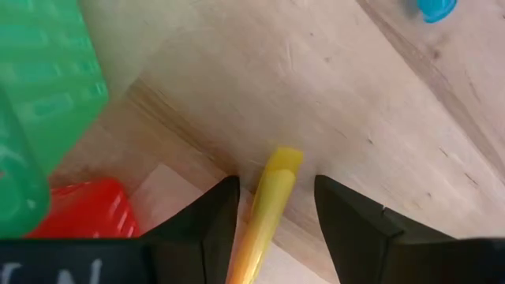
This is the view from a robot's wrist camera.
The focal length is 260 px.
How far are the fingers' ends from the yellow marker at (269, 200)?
0.8cm

